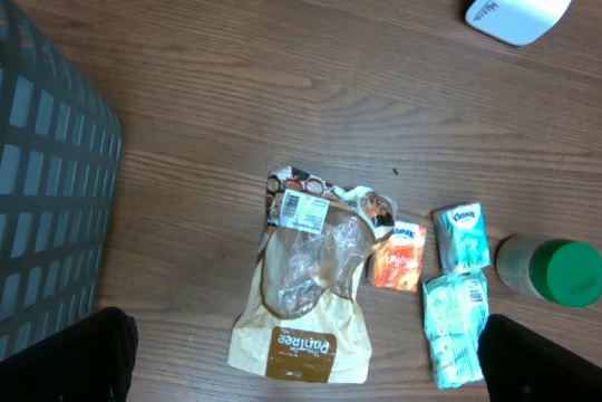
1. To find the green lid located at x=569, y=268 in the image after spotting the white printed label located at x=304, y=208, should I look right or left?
Right
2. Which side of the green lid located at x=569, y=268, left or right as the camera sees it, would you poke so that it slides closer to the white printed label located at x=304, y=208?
Right
